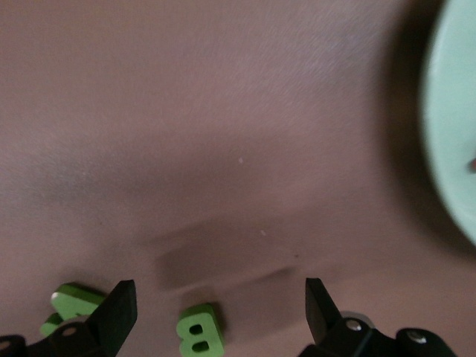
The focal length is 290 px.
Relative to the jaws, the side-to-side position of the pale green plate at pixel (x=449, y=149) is 11.7 centimetres right.
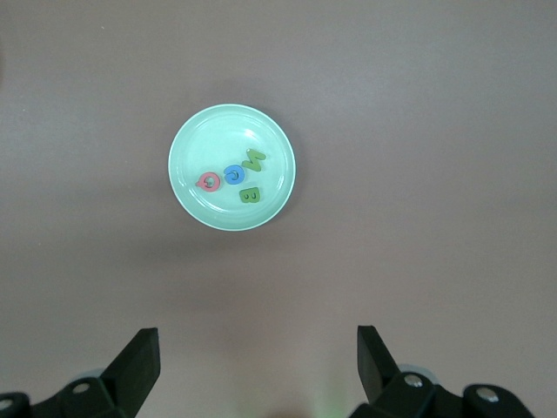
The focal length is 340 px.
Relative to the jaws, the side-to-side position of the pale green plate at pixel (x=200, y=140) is 11.3 centimetres left.
